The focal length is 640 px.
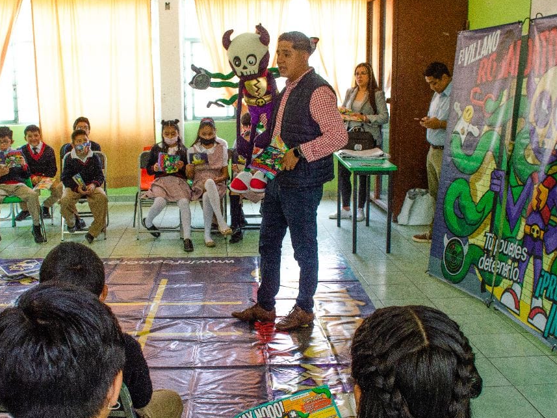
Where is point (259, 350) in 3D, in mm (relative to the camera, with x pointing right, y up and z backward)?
(-103, -742, -3360)

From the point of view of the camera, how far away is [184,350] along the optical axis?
133 inches

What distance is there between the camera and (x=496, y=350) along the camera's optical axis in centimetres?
337

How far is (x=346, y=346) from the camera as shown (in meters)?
3.44

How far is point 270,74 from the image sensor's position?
4367 mm

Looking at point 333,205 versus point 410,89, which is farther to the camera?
point 333,205

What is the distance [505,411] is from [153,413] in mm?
1567

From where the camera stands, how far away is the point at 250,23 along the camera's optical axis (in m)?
7.52

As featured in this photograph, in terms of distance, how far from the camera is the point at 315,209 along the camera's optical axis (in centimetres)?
351

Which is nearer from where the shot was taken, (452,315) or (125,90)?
(452,315)

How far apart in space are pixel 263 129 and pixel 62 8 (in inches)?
173

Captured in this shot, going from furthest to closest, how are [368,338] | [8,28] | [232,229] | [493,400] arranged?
[8,28], [232,229], [493,400], [368,338]

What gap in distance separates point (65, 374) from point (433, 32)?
5.93 m

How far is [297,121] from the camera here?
335 centimetres

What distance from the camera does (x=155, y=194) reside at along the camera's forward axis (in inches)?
225

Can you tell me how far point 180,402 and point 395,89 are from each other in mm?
4839

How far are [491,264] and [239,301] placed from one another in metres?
1.58

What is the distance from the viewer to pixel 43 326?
3.28 ft

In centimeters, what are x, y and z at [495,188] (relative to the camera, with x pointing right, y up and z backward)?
(131, 12, -396)

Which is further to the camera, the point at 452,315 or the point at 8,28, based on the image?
the point at 8,28

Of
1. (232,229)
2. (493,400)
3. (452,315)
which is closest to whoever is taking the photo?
(493,400)

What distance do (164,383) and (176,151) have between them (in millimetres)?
3136

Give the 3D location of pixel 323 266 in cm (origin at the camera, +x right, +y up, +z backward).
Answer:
(35, -44, -494)
